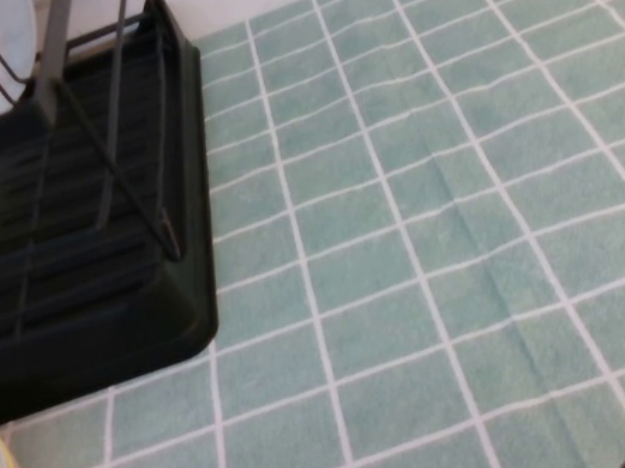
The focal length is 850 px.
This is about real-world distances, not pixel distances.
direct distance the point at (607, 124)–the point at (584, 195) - 5 cm
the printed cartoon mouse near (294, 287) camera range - not in the image
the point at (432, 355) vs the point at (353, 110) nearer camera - the point at (432, 355)
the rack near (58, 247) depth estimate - 37 cm
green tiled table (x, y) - (481, 220)
